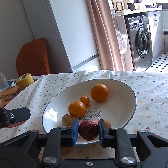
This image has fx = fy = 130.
Pixel <88, 47> and the wrinkly dark-red round fruit at pixel <88, 129>: distance, in metres? Answer in JSON.
=> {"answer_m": 1.094}
What's the distance to the white blue-rimmed bowl at pixel <53, 108> from the camera position, in metres? Answer in JSON.
=> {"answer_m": 0.318}
what's the real distance the white blue-rimmed bowl at pixel <53, 108> to the oranges at pixel <99, 92>
Use metres. Answer in JSON.
=> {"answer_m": 0.118}
If you stretched a string from pixel <48, 36> straight to pixel <124, 132>, how long would it be, in metres? Answer in JSON.
=> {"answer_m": 1.129}
The wrinkly dark-red round fruit at pixel <88, 129> — depth, in metres? Answer in JSON.
=> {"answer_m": 0.116}
Say how far pixel <5, 130> is from pixel <71, 92>. Use metres. Answer in JSON.
=> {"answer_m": 0.233}
